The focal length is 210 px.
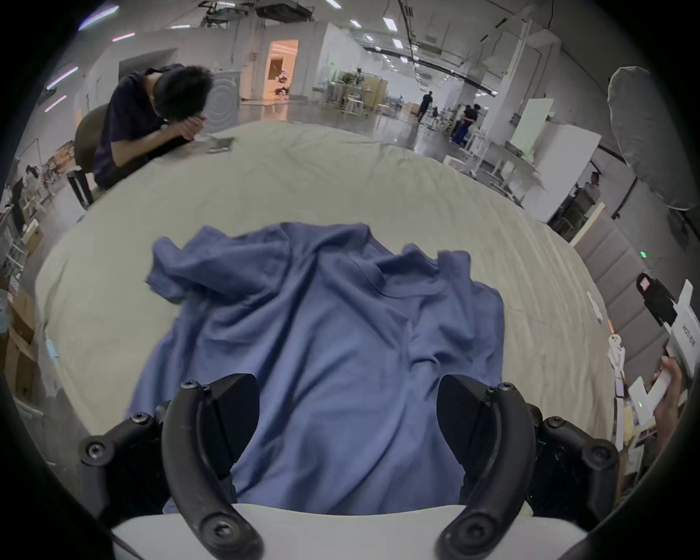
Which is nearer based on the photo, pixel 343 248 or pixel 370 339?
pixel 370 339

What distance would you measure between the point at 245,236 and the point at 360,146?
23.06 inches

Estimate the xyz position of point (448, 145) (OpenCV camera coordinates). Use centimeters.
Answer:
(248.0, -340.5, 412.3)

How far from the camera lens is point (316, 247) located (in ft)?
0.809

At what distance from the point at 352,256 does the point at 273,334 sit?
0.132 m

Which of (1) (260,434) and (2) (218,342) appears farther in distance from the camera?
(2) (218,342)

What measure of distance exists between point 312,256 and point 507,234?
0.562m

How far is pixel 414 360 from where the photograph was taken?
0.196 metres

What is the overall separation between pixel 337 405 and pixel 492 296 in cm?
28.3

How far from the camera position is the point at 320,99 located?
421.5 centimetres

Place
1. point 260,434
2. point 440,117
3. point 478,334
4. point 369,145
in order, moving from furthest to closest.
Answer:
point 440,117 → point 369,145 → point 478,334 → point 260,434

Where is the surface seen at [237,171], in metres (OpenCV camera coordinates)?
(-0.248, -0.241, 0.371)

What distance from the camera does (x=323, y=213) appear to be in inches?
12.64

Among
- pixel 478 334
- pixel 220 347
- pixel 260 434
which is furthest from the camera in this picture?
pixel 478 334

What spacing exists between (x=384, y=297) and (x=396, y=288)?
0.077 ft

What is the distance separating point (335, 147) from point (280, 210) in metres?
0.410

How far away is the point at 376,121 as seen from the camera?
12.709 ft

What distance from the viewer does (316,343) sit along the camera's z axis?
190mm

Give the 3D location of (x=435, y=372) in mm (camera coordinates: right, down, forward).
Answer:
(87, 94, 190)

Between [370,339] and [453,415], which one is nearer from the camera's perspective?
[453,415]

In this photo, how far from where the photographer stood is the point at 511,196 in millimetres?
2613

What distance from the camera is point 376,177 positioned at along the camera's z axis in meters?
0.463

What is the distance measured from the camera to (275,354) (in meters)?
0.174
